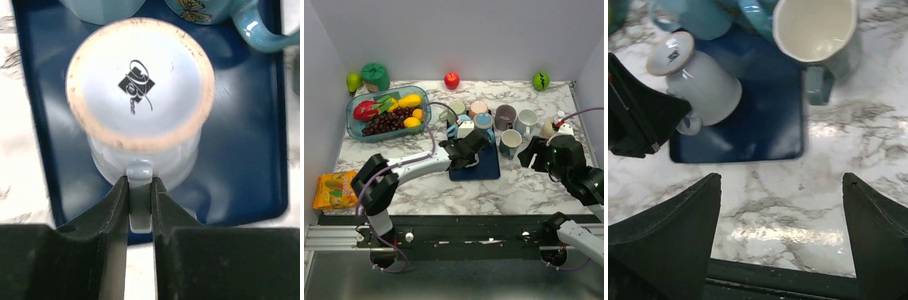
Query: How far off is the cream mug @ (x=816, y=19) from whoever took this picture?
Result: 29 cm
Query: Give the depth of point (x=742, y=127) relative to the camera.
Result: 42 cm
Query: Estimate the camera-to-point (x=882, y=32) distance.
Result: 34 cm
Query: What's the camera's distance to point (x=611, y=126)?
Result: 27 cm
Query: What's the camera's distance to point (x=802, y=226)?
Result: 38 cm
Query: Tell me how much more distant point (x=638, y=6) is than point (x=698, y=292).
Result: 41 cm
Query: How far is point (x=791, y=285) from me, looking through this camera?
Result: 38 cm
